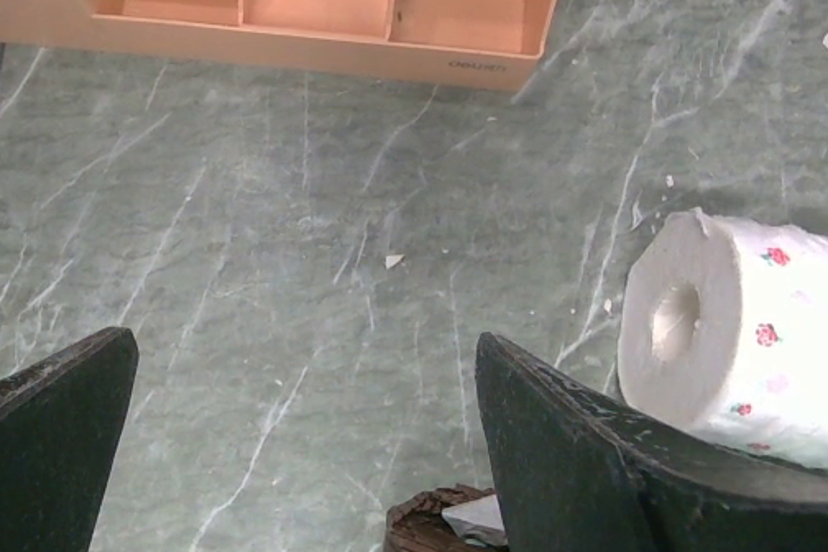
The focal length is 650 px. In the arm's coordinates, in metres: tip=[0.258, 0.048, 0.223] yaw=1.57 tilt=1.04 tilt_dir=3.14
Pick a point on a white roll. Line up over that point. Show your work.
White roll: at (736, 350)
Where the gripper would land: (338, 369)
Gap right in the image: about 0.158 m
Gap up in the image: about 0.005 m
Image right, in the arm's axes = (cos(yaw), sin(yaw)) = (cos(1.57), sin(1.57)) = (0.001, 1.000)
Image up, in the arm's axes = (-sin(yaw), cos(yaw)) = (-1.000, 0.001)
Move = gap right * image right + gap up * image up = 0.158 * (0.001, 1.000) + 0.005 * (-1.000, 0.001) = (-0.005, 0.158) m
Target = tip + move = (0.258, 0.048) + (-0.005, 0.158) = (0.253, 0.206) m
Length of the move = sqrt((-0.005)^2 + 0.158^2) = 0.158 m
Already lined up (within 0.02 m)? 0.158 >= 0.02, so no
